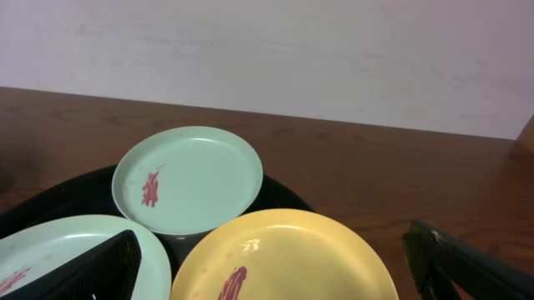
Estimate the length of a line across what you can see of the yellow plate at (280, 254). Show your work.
Real span ≈ 17.6 cm
Edges: (188, 254), (375, 254)
Span in pixels = 375 − 188 = 187 px
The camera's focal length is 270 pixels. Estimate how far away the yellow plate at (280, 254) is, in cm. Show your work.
Distance = focal length × real span ÷ span in pixels = 270 × 17.6 ÷ 187 = 25.4 cm
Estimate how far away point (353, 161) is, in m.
0.475
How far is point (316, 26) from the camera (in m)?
0.528
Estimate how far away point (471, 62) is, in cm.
55.1
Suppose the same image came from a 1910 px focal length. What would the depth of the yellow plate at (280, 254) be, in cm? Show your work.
Distance = focal length × real span ÷ span in pixels = 1910 × 17.6 ÷ 187 = 179.8 cm
